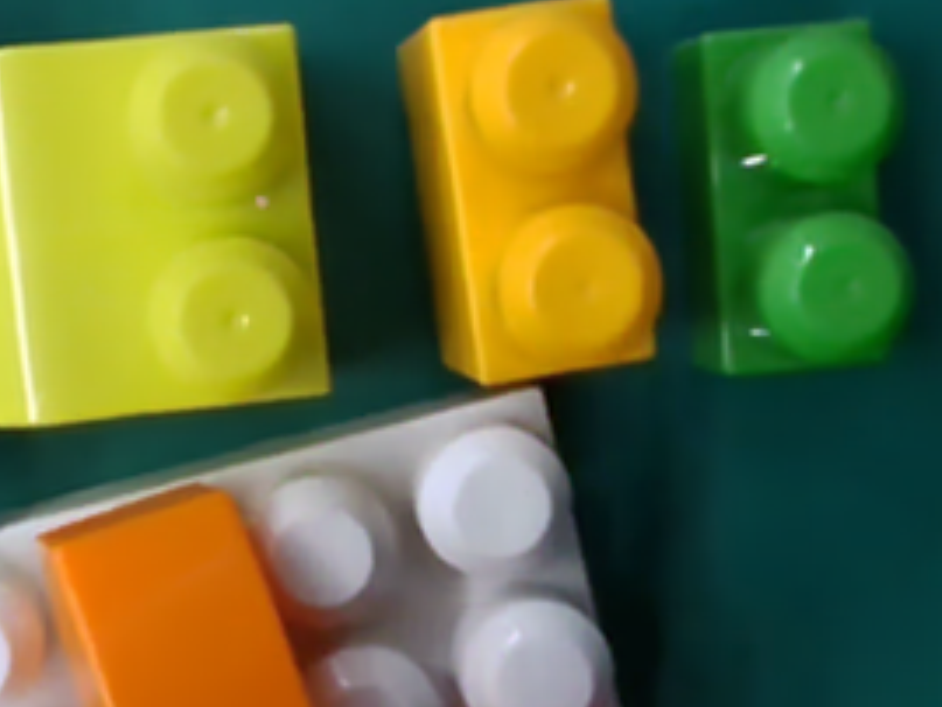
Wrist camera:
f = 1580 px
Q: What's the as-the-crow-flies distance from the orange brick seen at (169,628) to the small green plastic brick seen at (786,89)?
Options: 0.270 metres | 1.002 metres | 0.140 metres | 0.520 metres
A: 0.140 metres
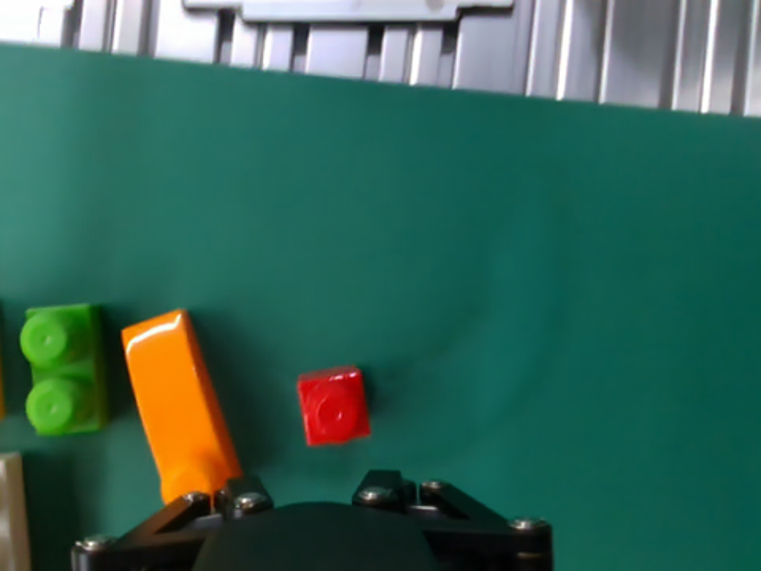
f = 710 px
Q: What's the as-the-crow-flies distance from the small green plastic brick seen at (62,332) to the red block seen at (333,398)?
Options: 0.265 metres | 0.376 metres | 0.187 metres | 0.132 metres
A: 0.132 metres
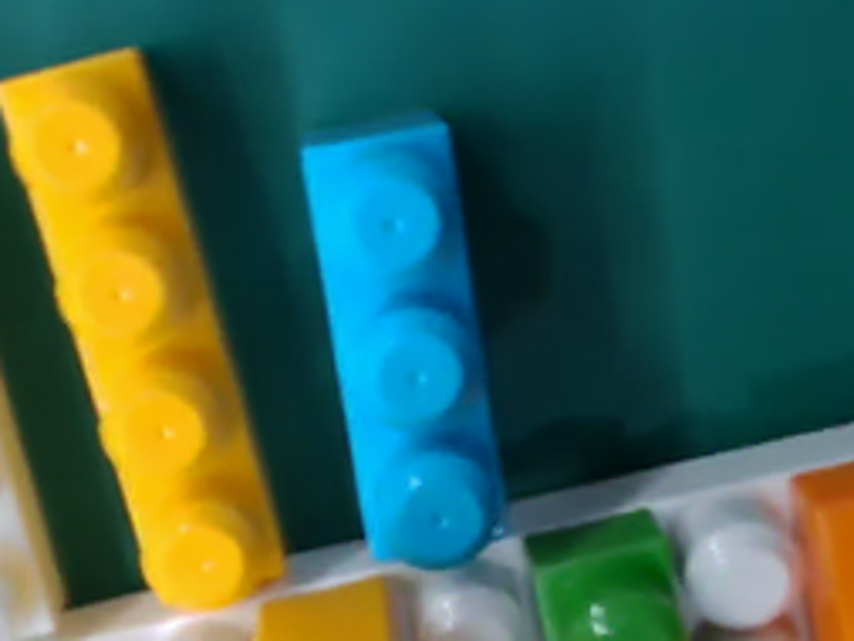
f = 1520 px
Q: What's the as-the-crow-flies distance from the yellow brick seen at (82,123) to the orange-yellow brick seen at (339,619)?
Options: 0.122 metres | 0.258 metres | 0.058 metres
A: 0.122 metres
